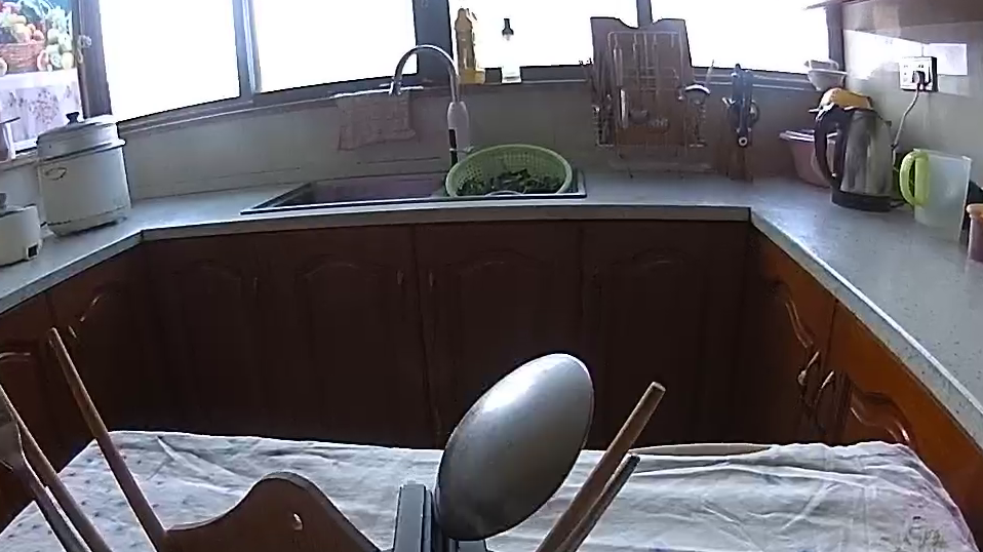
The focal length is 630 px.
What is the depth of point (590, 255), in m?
1.27
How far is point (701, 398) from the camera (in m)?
1.32
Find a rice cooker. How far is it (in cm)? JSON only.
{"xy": [82, 184], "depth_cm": 150.9}
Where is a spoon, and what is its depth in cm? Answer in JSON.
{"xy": [509, 452], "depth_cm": 10.4}
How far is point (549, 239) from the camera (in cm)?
128.1
